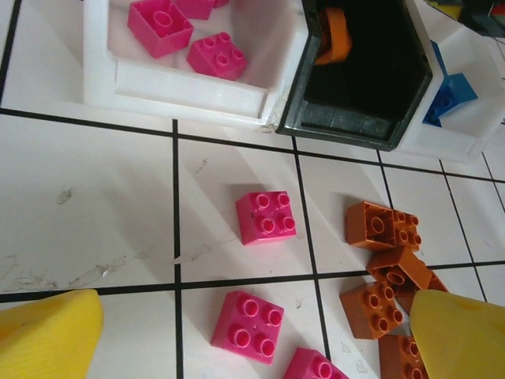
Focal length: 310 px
- Would moving right or moving left take the gripper away from the magenta pink lego at column 160, row 27?
- right
- After a forward step of 90mm, would the gripper's fingertips sit beyond the pink brick at column 309, row 363? True or false?
- true
- Relative to the magenta pink lego at column 160, row 27, tell me if the pink brick at column 309, row 363 is right or left in the image.
- right
- In the image, is the pink brick at column 309, row 363 down or up with respect to the magenta pink lego at column 160, row 27?
- down
